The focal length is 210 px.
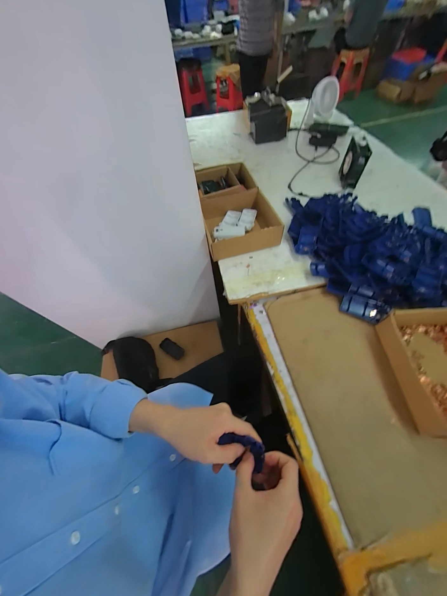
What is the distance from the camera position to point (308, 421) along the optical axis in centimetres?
39.8

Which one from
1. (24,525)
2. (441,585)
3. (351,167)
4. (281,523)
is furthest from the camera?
(351,167)

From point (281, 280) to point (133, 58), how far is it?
0.455 meters

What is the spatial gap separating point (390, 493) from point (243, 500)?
251 mm

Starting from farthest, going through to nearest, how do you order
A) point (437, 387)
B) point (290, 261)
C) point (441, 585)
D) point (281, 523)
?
point (290, 261)
point (437, 387)
point (441, 585)
point (281, 523)

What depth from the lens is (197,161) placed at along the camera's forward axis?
2.923ft

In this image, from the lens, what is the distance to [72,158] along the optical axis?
36.5 centimetres

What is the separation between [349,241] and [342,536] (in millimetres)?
528

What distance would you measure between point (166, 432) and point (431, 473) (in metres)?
0.415

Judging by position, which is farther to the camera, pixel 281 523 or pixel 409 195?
pixel 409 195

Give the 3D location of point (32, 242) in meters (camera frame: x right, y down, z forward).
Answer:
(-0.435, -0.126, 0.476)

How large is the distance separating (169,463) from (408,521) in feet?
1.267

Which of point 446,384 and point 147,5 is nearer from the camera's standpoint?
point 147,5

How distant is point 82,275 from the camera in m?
0.570

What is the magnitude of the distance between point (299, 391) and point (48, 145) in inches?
24.49

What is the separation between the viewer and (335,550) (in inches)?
11.96

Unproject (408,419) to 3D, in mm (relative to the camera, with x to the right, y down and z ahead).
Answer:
(327, 215, 370)

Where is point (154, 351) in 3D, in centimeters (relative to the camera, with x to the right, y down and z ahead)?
(-29.3, 22.8, 88.8)

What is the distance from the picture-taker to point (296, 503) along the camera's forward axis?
24.7cm

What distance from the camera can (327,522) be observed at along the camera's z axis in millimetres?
324

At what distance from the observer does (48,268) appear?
1.728 feet

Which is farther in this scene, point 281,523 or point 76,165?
point 76,165

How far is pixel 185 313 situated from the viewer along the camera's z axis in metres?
0.865
